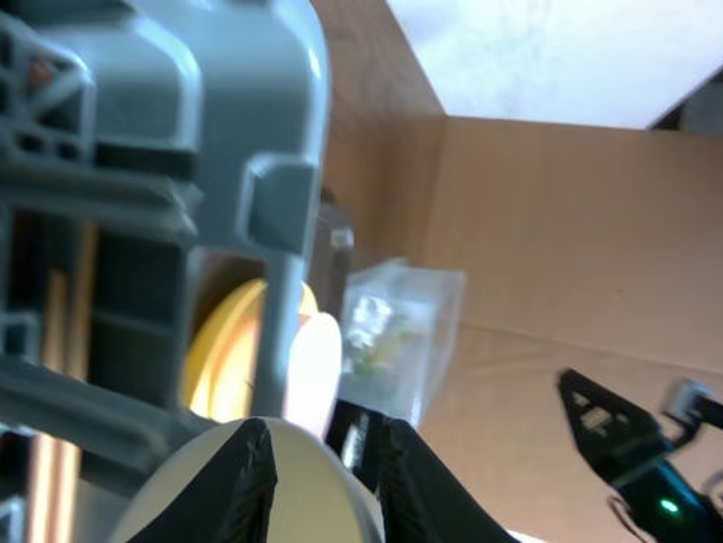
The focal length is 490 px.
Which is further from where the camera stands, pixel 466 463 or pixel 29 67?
pixel 466 463

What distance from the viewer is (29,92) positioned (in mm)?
139

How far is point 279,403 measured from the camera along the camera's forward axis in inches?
6.13

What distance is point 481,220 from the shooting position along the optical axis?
0.99 metres

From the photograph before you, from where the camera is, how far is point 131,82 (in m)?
0.15

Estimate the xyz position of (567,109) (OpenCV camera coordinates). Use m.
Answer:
(0.338, -0.269, 0.838)

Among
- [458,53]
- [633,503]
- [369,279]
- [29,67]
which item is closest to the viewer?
[29,67]

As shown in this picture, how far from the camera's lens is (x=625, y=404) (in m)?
0.45

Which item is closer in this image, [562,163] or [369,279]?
[369,279]

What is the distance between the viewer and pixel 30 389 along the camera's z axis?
10.9cm

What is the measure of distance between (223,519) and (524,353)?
997 millimetres

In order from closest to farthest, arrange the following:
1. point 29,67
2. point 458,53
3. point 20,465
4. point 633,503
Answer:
point 29,67 → point 20,465 → point 633,503 → point 458,53

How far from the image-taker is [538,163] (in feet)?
3.12

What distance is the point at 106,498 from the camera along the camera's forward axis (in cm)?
16.8

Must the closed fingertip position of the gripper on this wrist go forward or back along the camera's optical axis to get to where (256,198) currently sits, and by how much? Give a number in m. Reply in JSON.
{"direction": "forward", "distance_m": 0.058}

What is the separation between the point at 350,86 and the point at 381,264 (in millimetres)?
259

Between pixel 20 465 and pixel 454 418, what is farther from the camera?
pixel 454 418

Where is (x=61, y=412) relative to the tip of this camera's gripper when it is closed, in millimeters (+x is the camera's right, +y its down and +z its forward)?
(-60, -1, 12)

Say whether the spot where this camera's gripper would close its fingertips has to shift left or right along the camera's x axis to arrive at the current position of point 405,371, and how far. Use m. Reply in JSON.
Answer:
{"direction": "right", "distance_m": 0.057}

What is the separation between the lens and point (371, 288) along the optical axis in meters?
0.56

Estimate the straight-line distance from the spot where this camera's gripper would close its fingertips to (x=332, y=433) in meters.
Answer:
0.44

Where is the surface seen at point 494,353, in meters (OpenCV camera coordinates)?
(0.265, 0.165, 1.006)

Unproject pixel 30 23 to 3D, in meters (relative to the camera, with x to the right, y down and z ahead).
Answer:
(-0.095, -0.071, 0.132)

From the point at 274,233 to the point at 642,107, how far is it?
2.645 feet

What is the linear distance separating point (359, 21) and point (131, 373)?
39.1 cm

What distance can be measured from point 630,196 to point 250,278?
0.82m

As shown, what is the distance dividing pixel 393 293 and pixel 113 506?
0.47 metres
